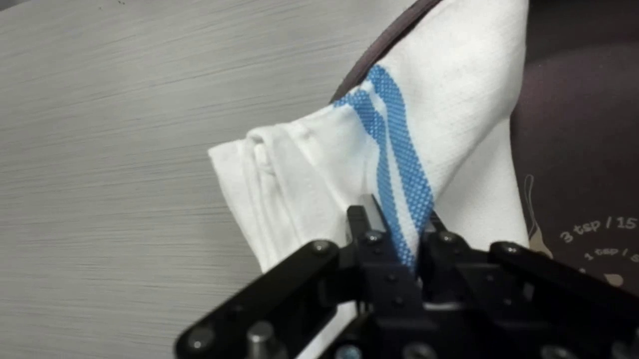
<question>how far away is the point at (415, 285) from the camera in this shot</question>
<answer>9.6 cm or so.</answer>
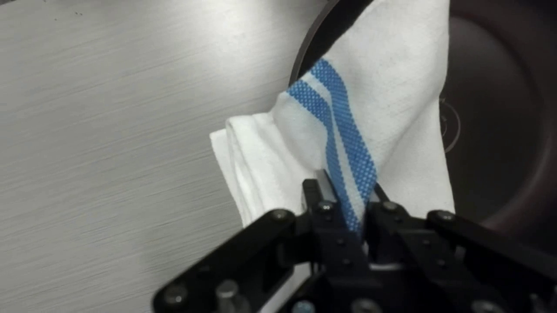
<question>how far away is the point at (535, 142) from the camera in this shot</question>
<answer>31.9 cm or so.</answer>
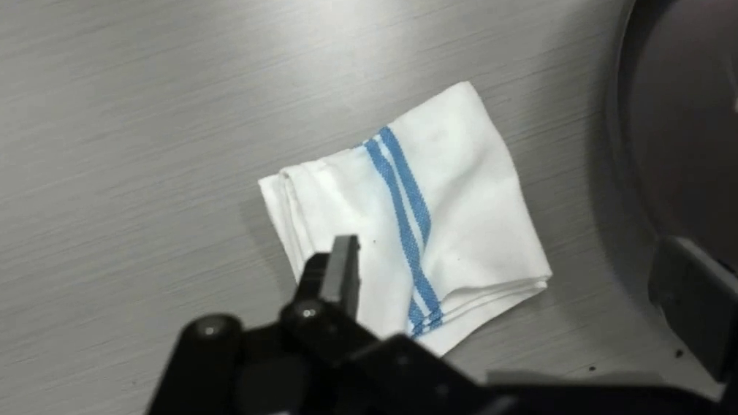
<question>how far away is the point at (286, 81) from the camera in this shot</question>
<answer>38.9 cm or so.</answer>
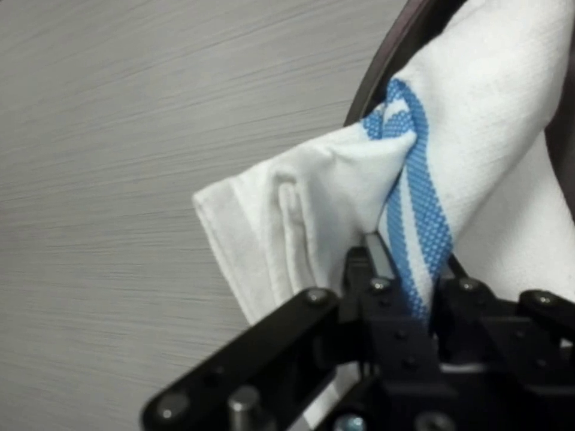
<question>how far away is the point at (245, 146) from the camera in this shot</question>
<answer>27.9 cm or so.</answer>
